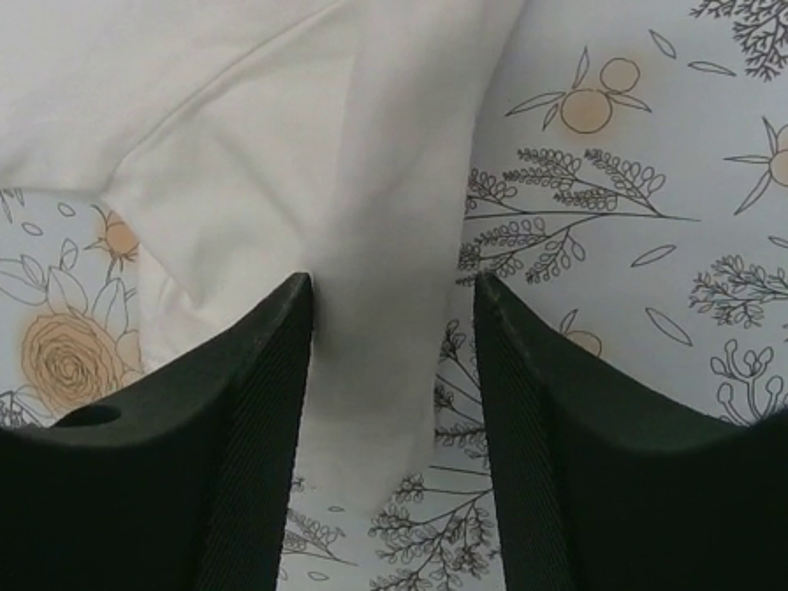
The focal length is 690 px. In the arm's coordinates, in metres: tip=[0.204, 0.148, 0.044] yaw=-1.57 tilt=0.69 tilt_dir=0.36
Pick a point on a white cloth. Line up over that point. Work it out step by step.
White cloth: pixel (215, 0)
Spot straight below the gripper: (398, 282)
Gap right in the image ≈ -0.058 m
Gap up in the image ≈ 0.062 m
Image right, in the arm's axes = (cos(yaw), sin(yaw)) = (cos(-1.57), sin(-1.57)) = (0.001, -1.000)
Image up, in the arm's axes = (-sin(yaw), cos(yaw)) = (1.000, 0.001)
Move = gap right × image right + gap up × image up = -0.058 × (0.001, -1.000) + 0.062 × (1.000, 0.001) = (0.062, 0.058) m
Target = tip + move = (0.204, 0.148) + (0.062, 0.058) = (0.266, 0.206) m
Distance to move = √(0.062² + 0.058²) = 0.085 m
Lined up before the move (within 0.02 m)? 0.085 ≥ 0.02, so no
